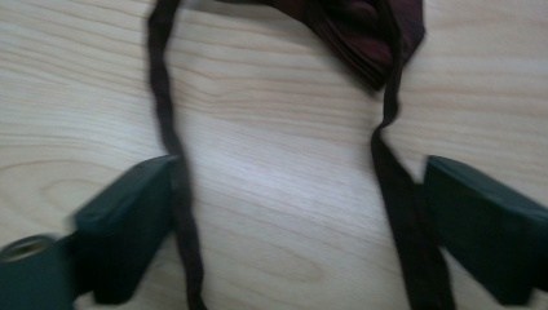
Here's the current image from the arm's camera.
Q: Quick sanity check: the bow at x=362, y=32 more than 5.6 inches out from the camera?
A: no
